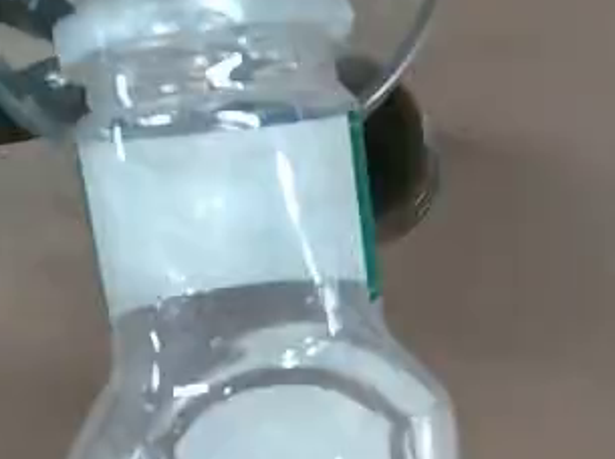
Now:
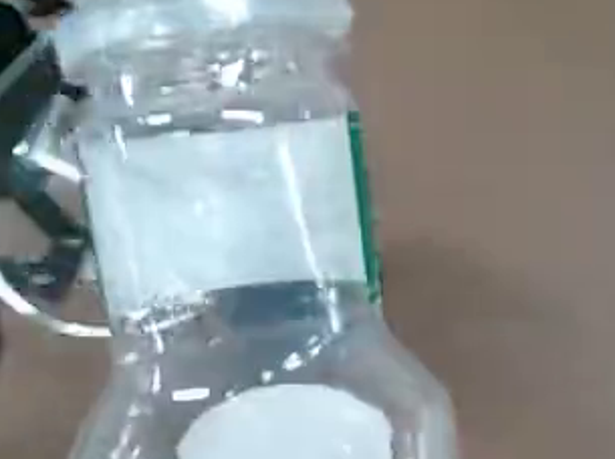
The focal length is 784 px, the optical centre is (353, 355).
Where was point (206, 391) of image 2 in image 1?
moved
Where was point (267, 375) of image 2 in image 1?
moved
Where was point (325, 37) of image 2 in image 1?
moved
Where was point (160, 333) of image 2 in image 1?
moved
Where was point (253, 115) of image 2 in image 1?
moved
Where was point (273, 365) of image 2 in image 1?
moved
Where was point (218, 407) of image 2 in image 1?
moved
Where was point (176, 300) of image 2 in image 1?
moved
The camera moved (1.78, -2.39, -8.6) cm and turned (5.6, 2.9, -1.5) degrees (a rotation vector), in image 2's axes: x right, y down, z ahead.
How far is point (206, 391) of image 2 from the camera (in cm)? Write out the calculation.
Match in image 1: it moved, so can't triangulate
Estimated depth ≈ 10.4 cm
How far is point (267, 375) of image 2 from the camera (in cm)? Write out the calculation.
Match in image 1: it moved, so can't triangulate
Estimated depth ≈ 10.4 cm
